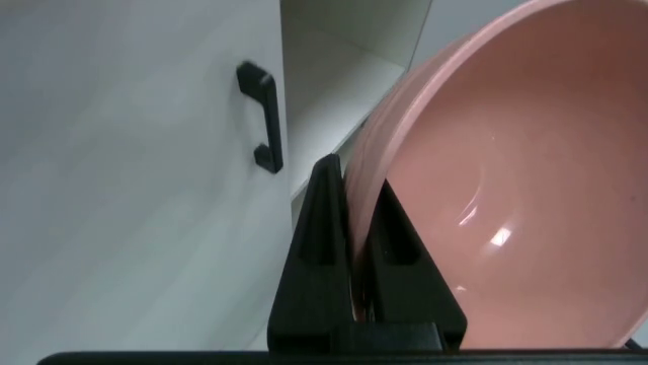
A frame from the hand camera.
### Looking at this photo, what's the depth of the black handle at (272,118)?
~9.0 inches

### Camera-wise, the spot at pixel (639,267) or the spot at pixel (87,288), which is closer?
the spot at pixel (639,267)

### If you measured straight from the spot at pixel (76,86) to the black handle at (272,118) with a ruler, what would you get?
~4.7 inches

### From this vantage point, how far off is the pink bowl at (506,203)?
~6.0 inches

### i need the depth for the spot at pixel (44,346)
~7.1 inches

### need distance the pink bowl at (506,203) to the spot at pixel (639,267)
~2.1 inches

